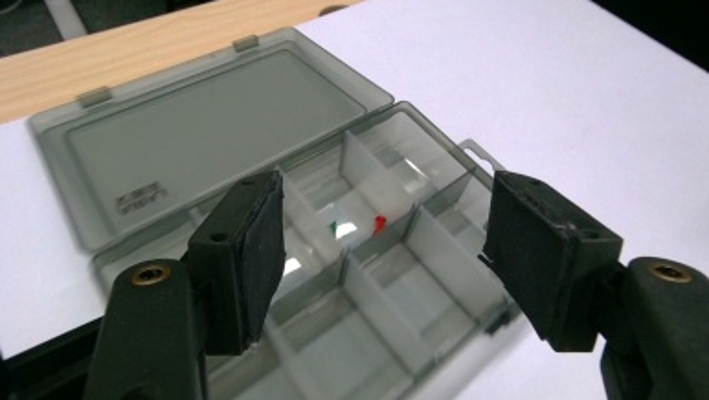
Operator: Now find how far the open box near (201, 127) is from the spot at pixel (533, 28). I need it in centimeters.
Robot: roughly 33.0 cm
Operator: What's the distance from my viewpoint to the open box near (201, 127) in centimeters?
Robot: The depth is 26.4 cm.
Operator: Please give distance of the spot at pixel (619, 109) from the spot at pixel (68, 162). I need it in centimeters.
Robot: Looks like 41.7 cm.
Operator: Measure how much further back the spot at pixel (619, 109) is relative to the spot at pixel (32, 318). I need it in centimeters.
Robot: The spot at pixel (619, 109) sits 14.0 cm further back.
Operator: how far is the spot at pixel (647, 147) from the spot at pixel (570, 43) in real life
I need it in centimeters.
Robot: Straight line: 13.4 cm.
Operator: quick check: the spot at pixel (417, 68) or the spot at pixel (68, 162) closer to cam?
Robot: The spot at pixel (68, 162).
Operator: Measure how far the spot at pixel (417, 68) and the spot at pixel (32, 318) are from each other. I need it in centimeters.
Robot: Somewhere around 30.4 cm.
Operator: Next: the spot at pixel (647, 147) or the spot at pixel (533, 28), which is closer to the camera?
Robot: The nearer one is the spot at pixel (647, 147).
